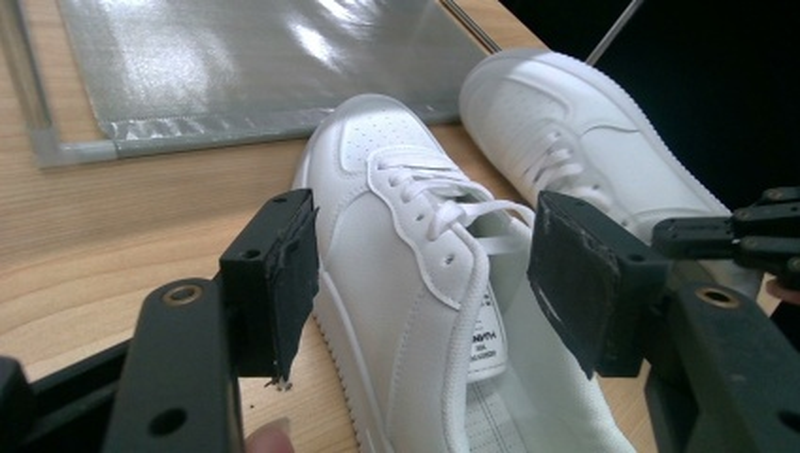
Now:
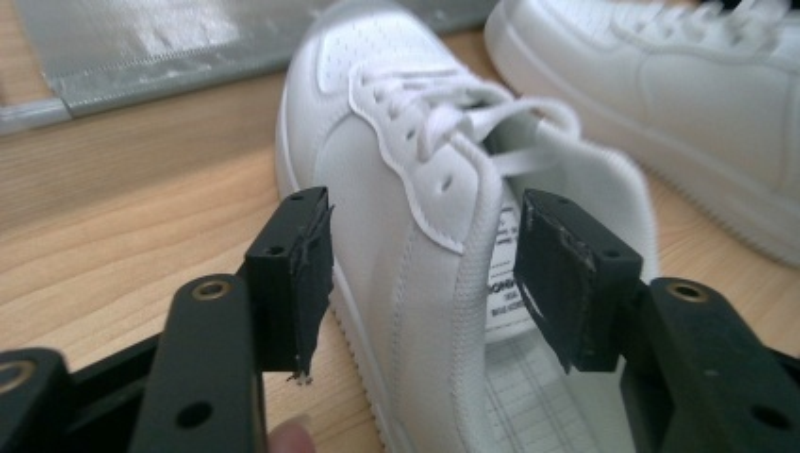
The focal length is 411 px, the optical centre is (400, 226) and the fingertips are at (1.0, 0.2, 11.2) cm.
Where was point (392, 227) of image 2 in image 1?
[403, 285]
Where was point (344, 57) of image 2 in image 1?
[362, 144]
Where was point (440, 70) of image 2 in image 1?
[439, 167]
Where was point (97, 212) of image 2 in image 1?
[132, 243]
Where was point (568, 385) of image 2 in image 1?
[518, 426]
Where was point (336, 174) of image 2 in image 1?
[353, 237]
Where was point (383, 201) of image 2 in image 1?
[395, 264]
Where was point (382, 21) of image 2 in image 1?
[391, 119]
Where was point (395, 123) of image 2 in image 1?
[407, 206]
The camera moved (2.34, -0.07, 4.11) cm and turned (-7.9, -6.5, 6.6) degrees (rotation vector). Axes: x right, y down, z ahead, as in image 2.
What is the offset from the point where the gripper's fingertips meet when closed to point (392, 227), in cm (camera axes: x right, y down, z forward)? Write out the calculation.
Match in image 1: (403, 285)
Lens distortion: small
Corrected for the turn = (403, 285) rotated by (7.9, 6.5, -6.6) degrees = (453, 225)
Parallax in x = 453 − 392 = 61 px
Pixels from centre = 453 − 400 = 53 px
Depth = (focal length × move right − pixels from centre × move ahead) ÷ parallax = (411 × 2.34 − 53 × 4.11) ÷ 61 = (961.74 − 217.83) ÷ 61 = 743.91 ÷ 61 = 12.2 cm
Right of the camera = (x − centre x) × depth ÷ focal length = (392 − 400) × 12.2 ÷ 411 = -0.2 cm
Down from the camera = (y − centre y) × depth ÷ focal length = (227 − 226) × 12.2 ÷ 411 = 0.0 cm
From the fingertips = (right, down, depth) − fingertips = (-0.2, 0.0, 12.2) − (1.0, 0.2, 11.2) = (-1.2, -0.2, 1.0) cm
Between the fingers? maybe
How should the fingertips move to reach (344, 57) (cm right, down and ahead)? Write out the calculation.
Match in image 1: (362, 144)
Lens distortion: small
Corrected for the turn = (362, 144) rotated by (7.9, 6.5, -6.6) degrees = (395, 86)
Parallax in x = 395 − 344 = 51 px
Pixels from centre = 395 − 400 = -5 px
Depth = (focal length × move right − pixels from centre × move ahead) ÷ parallax = (411 × 2.34 − (-5) × 4.11) ÷ 51 = (961.74 − (-20.55)) ÷ 51 = 982.29 ÷ 51 = 19.3 cm
Right of the camera = (x − centre x) × depth ÷ focal length = (344 − 400) × 19.3 ÷ 411 = -2.6 cm
Down from the camera = (y − centre y) × depth ÷ focal length = (57 − 226) × 19.3 ÷ 411 = -7.9 cm
From the fingertips = (right, down, depth) − fingertips = (-2.6, -7.9, 19.3) − (1.0, 0.2, 11.2) = (-3.6, -8.1, 8.1) cm
Between the fingers? no
